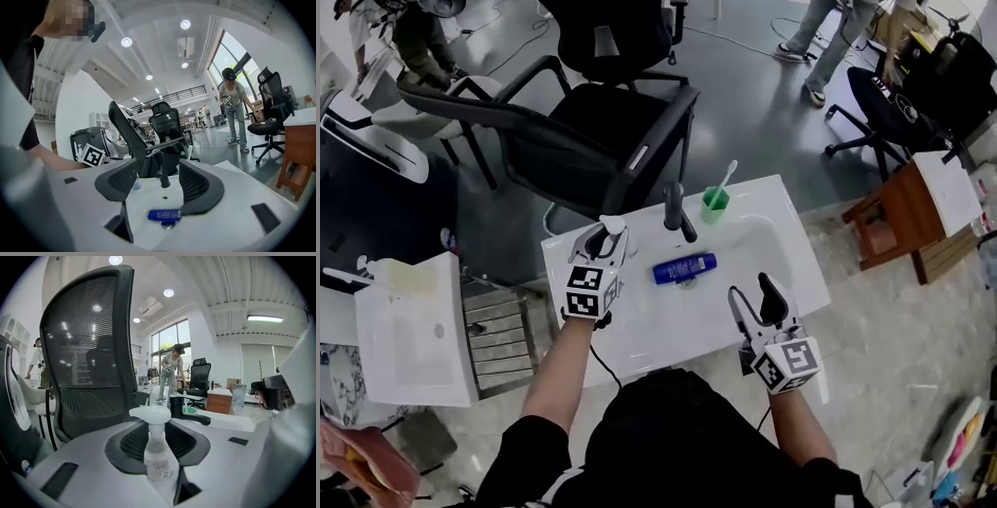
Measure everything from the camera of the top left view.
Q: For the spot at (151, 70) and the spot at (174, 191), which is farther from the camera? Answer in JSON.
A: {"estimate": "spot at (151, 70)"}
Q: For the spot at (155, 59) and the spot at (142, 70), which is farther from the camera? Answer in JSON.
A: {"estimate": "spot at (142, 70)"}
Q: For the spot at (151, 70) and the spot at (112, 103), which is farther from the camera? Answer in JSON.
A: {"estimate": "spot at (151, 70)"}
